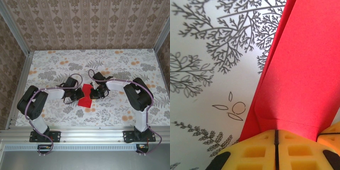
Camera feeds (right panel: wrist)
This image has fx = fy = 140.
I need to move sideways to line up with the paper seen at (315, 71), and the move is 28 mm to the right.
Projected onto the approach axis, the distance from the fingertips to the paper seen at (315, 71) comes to 24 mm.
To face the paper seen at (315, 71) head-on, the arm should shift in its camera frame up.
